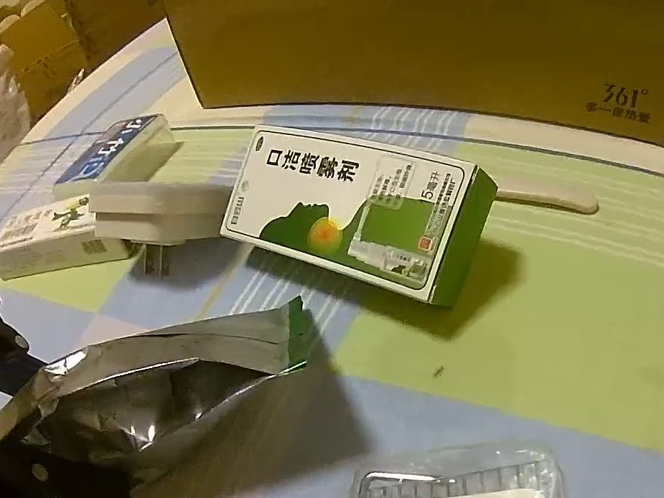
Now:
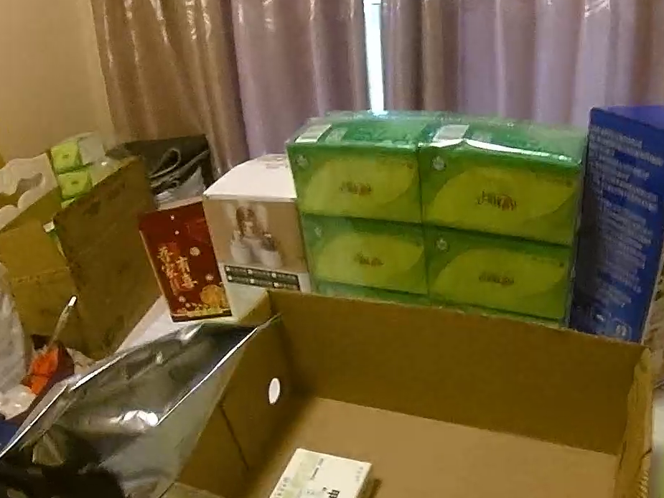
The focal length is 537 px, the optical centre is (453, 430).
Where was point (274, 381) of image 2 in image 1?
out of view
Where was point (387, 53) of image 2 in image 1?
out of view
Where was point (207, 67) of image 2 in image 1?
out of view
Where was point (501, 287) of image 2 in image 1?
out of view
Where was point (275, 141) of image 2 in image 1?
out of view
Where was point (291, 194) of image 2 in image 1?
out of view
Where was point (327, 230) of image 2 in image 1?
out of view
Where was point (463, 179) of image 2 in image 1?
out of view
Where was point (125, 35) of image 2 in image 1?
out of view
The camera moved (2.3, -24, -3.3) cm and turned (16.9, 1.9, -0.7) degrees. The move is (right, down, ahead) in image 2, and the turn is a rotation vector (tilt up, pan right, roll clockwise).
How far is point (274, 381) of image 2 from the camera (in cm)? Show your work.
Match in image 1: out of view, so can't triangulate
Depth ≈ 46.7 cm
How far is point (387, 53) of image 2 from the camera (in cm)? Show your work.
Match in image 1: out of view, so can't triangulate
Depth ≈ 86.0 cm
